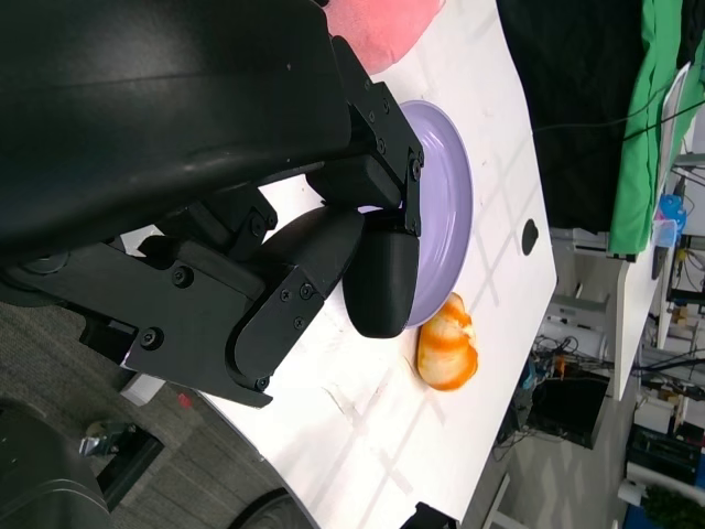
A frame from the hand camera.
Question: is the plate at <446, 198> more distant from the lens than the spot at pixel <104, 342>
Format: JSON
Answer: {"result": true}

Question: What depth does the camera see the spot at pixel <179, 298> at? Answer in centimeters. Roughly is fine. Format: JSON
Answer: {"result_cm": 8}

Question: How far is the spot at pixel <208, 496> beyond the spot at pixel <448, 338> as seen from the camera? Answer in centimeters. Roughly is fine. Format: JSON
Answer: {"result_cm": 71}

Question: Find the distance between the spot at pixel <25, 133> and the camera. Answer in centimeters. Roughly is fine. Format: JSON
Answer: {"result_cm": 5}

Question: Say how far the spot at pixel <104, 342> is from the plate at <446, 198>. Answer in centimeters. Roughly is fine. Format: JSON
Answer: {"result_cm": 43}

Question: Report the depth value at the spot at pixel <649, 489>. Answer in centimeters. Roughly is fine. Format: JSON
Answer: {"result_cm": 552}

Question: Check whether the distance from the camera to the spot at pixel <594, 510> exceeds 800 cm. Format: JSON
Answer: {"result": false}

